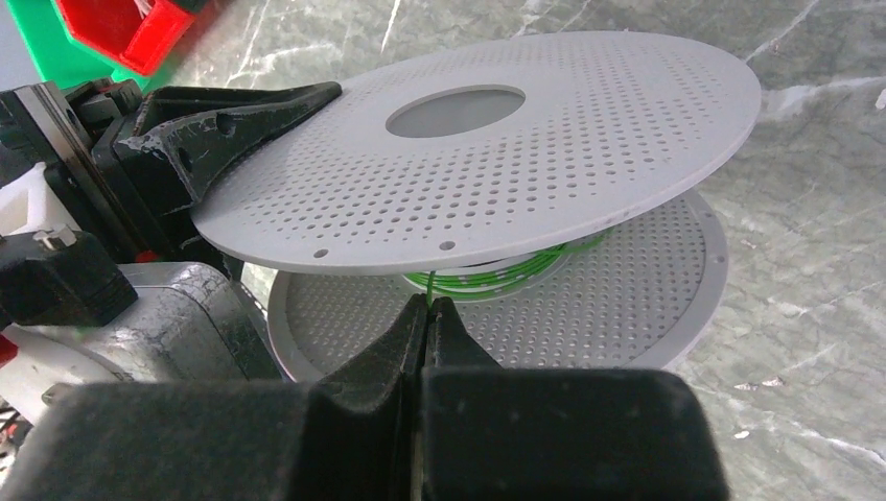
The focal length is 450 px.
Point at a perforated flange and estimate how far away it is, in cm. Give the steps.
Position in the image: (626, 109)
Edges: (195, 217), (759, 91)
Span in pixels = √((759 - 195)² + (217 - 91)²) = 578 px
Actual span ≈ 16.5 cm
Depth = focal length · actual span / span in pixels = 450 · 16.5 / 578 = 12.8 cm
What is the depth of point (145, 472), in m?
0.030
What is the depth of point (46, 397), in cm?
8.1
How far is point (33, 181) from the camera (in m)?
0.109
